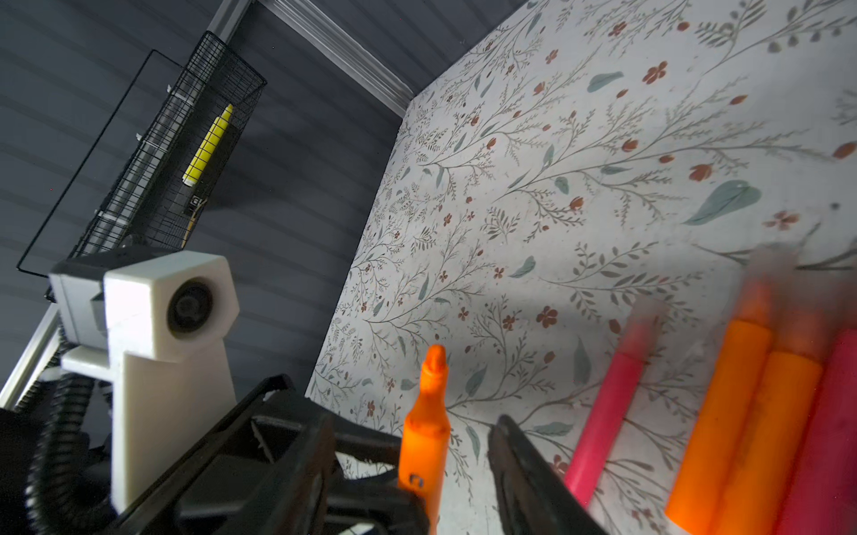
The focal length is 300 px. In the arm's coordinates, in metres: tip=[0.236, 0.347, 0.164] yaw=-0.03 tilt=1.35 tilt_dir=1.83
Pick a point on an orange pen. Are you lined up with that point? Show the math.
Orange pen: pixel (421, 458)
Going straight down, the gripper lands at: (409, 432)
Error right in the picture ≈ 0.000 m
Error up in the picture ≈ -0.007 m
Picture right, in the arm's axes = (cos(yaw), sin(yaw)) = (cos(-0.03), sin(-0.03)) = (1.000, -0.030)
Picture up, in the arm's axes = (-sin(yaw), cos(yaw)) = (0.030, 1.000)
Move = error right * picture right + error up * picture up = 0.000 * (1.000, -0.030) + (-0.007) * (0.030, 1.000) = (0.000, -0.007) m
New position = tip + move = (0.236, 0.347) + (0.000, -0.007) = (0.236, 0.340) m
Distance to move = sqrt(0.000^2 + (-0.007)^2) = 0.007 m
Lined up (within 0.02 m)? 0.007 < 0.02, so yes
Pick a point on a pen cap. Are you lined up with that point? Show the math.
Pen cap: pixel (650, 310)
Going straight down, the gripper lands at: (409, 432)
Error right in the picture ≈ 0.053 m
Error up in the picture ≈ 0.071 m
Picture right, in the arm's axes = (cos(yaw), sin(yaw)) = (cos(-0.03), sin(-0.03)) = (1.000, -0.030)
Picture up, in the arm's axes = (-sin(yaw), cos(yaw)) = (0.030, 1.000)
Move = error right * picture right + error up * picture up = 0.053 * (1.000, -0.030) + 0.071 * (0.030, 1.000) = (0.055, 0.069) m
New position = tip + move = (0.236, 0.347) + (0.055, 0.069) = (0.291, 0.416) m
Distance to move = sqrt(0.055^2 + 0.069^2) = 0.088 m
Lined up (within 0.02 m)? 0.088 >= 0.02, so no
